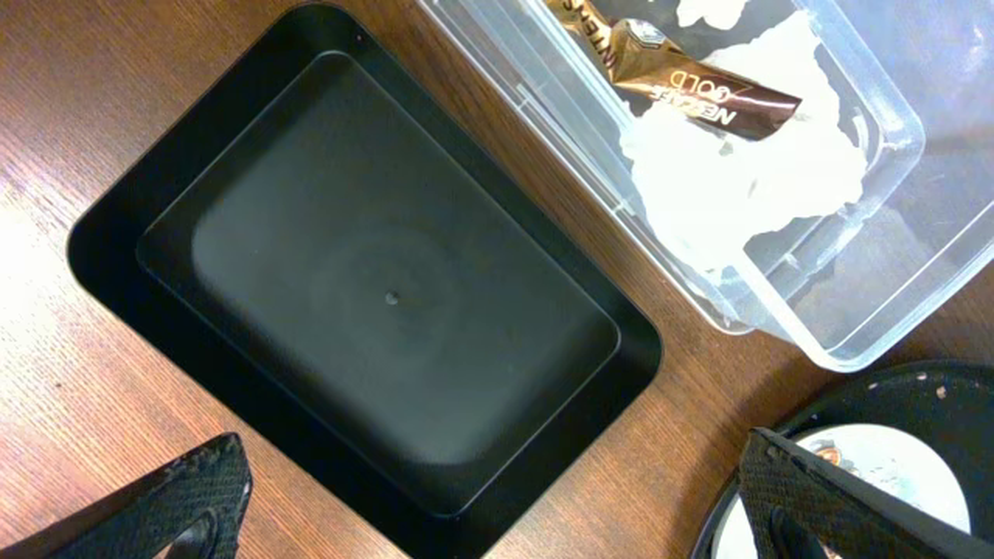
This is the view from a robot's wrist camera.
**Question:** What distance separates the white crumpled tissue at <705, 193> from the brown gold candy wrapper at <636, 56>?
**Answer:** 89 millimetres

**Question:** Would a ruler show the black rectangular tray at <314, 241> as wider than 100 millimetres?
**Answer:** yes

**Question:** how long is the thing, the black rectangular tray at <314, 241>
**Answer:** 276 millimetres

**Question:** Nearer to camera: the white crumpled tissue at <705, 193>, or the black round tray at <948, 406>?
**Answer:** the white crumpled tissue

